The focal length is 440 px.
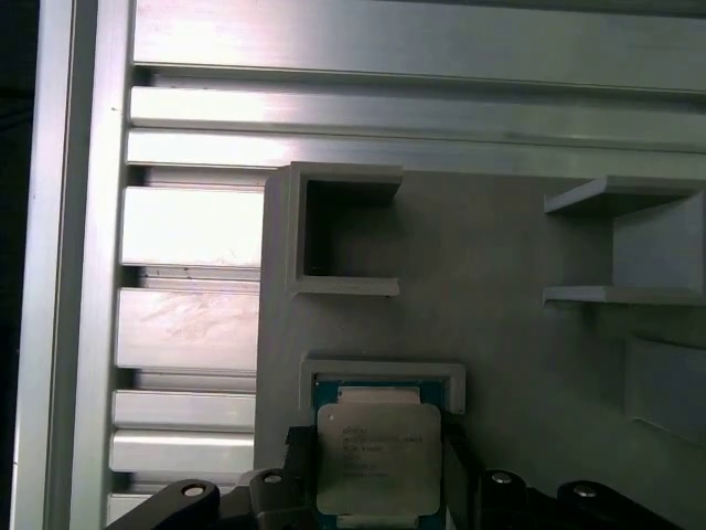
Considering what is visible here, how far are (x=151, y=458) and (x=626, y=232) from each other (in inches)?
7.87

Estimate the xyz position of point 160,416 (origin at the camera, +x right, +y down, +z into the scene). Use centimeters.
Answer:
(-7.4, 5.8, 17.0)

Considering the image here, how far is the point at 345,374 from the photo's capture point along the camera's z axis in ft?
0.51

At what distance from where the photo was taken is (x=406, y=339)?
6.51 inches

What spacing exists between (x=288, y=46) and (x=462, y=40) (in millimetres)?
71

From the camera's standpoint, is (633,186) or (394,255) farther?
(394,255)

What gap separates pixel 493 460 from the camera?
0.17 m

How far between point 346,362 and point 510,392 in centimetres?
6.4

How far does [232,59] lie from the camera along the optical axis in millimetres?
174

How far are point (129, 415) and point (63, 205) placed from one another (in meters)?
0.09

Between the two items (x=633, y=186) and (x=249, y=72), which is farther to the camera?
(x=249, y=72)

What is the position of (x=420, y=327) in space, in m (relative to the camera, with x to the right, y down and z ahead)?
(0.026, 0.022, 0.166)

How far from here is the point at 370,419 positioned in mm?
148

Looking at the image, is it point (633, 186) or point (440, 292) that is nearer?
point (633, 186)

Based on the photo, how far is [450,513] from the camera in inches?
5.25

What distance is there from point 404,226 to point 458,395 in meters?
0.06

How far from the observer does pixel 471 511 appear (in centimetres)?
11.0

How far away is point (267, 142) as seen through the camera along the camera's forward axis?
174mm

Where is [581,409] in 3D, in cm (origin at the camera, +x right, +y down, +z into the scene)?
(8.9, 5.4, 16.7)

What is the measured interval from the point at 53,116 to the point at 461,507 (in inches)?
7.87

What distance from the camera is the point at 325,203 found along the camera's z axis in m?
0.16
